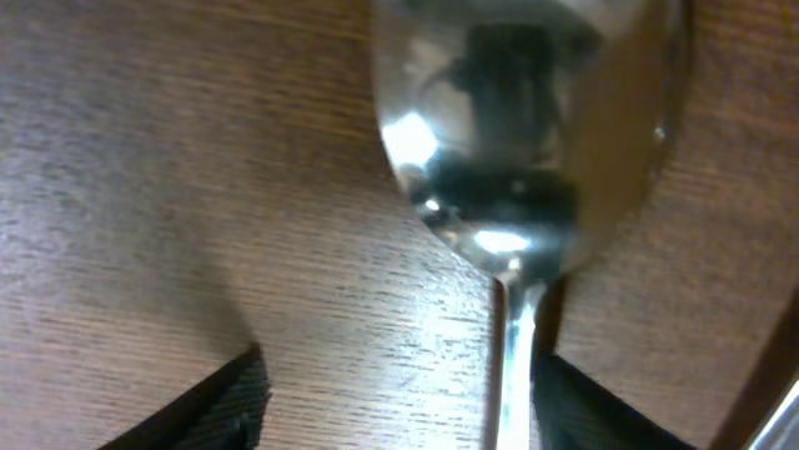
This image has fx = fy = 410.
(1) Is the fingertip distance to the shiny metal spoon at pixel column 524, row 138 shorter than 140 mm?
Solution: yep
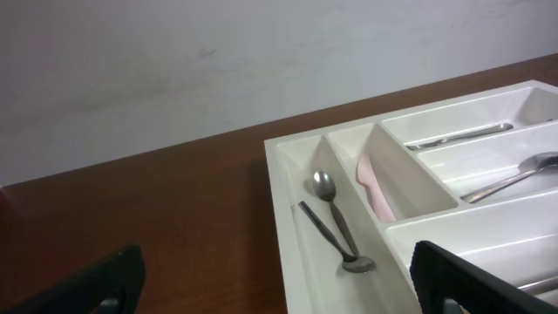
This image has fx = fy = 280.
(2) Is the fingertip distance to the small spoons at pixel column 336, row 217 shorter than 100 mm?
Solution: nope
